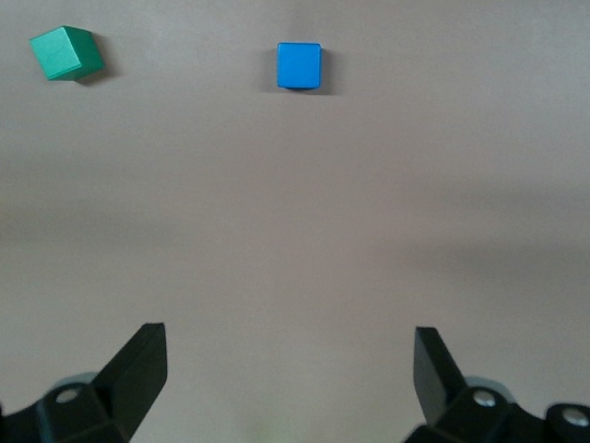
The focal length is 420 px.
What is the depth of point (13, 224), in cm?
59.8
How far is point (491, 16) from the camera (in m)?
0.508
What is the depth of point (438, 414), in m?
0.119
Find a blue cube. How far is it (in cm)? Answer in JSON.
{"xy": [299, 59], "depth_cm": 47.7}
